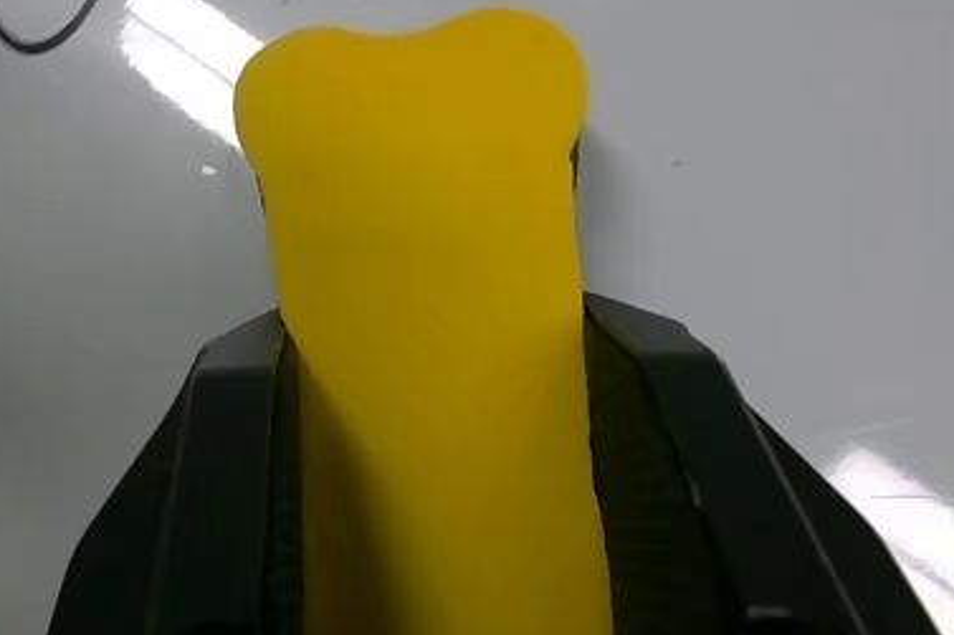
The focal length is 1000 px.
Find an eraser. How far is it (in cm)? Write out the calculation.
Position in the image: (428, 357)
Edges: (299, 368), (582, 354)
Apparent size = √((582 − 299)² + (368 − 354)²) = 283 px
Physical size ≈ 2.6 cm
Distance from the camera = focal length × physical size ÷ apparent size = 1000 × 2.6 ÷ 283 = 9.2 cm
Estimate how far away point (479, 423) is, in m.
0.09
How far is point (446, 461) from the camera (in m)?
0.09
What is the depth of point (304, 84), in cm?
9.8
